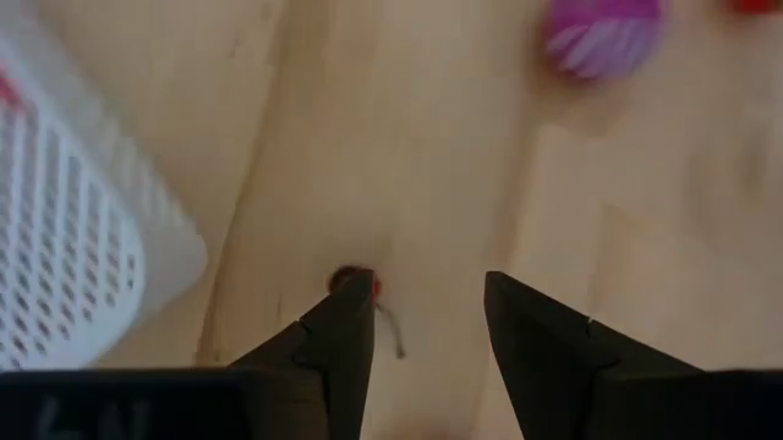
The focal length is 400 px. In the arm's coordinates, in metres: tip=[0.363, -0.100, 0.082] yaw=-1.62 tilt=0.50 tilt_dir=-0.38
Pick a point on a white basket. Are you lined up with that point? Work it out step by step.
White basket: pixel (104, 252)
Spot straight below the gripper: (386, 285)
Error right in the picture ≈ -0.125 m
Error up in the picture ≈ 0.016 m
Picture right, in the arm's axes = (cos(yaw), sin(yaw)) = (cos(-1.62), sin(-1.62)) = (-0.049, -0.999)
Picture up, in the arm's axes = (-sin(yaw), cos(yaw)) = (0.999, -0.049)
Move = error right × picture right + error up × picture up = -0.125 × (-0.049, -0.999) + 0.016 × (0.999, -0.049) = (0.022, 0.124) m
New position = tip + move = (0.363, -0.100) + (0.022, 0.124) = (0.385, 0.024) m
Distance to move = √(0.022² + 0.124²) = 0.126 m
Lined up (within 0.02 m)? 0.126 ≥ 0.02, so no
